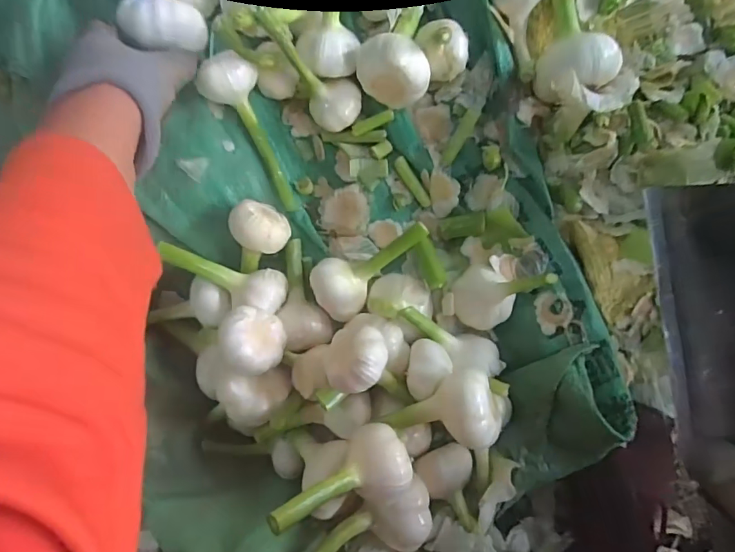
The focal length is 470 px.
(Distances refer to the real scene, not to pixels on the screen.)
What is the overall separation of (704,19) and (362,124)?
302 mm

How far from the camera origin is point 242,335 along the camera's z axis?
0.35 metres

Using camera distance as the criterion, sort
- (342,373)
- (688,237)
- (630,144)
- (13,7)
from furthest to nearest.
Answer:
(13,7) > (630,144) > (342,373) > (688,237)

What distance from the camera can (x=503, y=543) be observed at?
37.8cm

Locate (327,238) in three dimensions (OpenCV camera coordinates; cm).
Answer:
(-3.7, -3.5, 44.2)

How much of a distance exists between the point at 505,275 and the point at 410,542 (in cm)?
22.3

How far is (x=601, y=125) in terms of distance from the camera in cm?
37.2

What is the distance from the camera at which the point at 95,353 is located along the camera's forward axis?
18.4 centimetres

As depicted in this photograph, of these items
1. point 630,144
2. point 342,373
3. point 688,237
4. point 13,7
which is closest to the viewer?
point 688,237

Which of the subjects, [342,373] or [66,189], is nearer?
[66,189]

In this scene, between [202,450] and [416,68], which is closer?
[416,68]

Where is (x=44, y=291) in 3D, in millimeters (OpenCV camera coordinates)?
(-121, 6, 176)

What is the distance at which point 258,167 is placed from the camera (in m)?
0.43

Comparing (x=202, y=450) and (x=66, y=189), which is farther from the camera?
(x=202, y=450)

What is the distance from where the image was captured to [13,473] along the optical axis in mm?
134

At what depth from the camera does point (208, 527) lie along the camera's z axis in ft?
1.21

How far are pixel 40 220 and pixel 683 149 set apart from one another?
41.9 cm

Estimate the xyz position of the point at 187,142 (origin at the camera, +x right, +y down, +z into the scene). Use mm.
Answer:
(-156, -116, 409)

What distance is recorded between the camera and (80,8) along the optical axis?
16.54 inches

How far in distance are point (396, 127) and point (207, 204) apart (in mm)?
182

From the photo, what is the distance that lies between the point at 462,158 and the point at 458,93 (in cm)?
5.6

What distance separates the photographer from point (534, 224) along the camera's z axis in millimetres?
400

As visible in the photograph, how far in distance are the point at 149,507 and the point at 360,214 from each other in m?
0.30
